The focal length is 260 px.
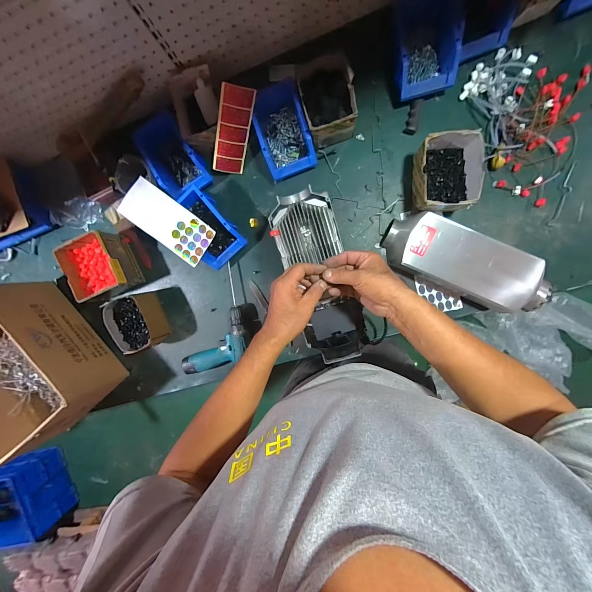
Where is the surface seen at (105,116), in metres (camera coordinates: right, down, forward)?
(-0.453, -0.427, 0.626)

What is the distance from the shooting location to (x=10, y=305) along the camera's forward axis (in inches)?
25.17

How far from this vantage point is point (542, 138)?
58.9 cm

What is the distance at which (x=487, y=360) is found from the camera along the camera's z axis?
0.330m

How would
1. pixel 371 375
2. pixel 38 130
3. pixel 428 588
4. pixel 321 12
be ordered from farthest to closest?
pixel 38 130, pixel 321 12, pixel 371 375, pixel 428 588

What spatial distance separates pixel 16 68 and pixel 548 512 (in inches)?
37.31

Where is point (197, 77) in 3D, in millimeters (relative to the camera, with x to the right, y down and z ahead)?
(-222, -493, 595)

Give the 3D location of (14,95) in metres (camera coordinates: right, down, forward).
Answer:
(-0.587, -0.419, 0.551)

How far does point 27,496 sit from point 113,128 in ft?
6.922

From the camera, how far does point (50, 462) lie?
5.201 ft

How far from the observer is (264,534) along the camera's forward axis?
177 millimetres

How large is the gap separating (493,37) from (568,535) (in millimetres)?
860

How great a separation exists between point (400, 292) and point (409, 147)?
454 mm

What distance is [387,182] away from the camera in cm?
64.8

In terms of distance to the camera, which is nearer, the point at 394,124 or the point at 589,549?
the point at 589,549

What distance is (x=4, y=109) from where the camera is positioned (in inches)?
22.71

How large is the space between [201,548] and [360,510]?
12.2 cm

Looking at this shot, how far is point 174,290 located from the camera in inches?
29.68

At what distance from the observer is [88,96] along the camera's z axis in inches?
23.47

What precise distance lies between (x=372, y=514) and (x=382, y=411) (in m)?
0.101

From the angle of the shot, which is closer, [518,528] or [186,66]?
[518,528]

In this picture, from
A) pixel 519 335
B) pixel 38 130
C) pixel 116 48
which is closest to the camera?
pixel 116 48
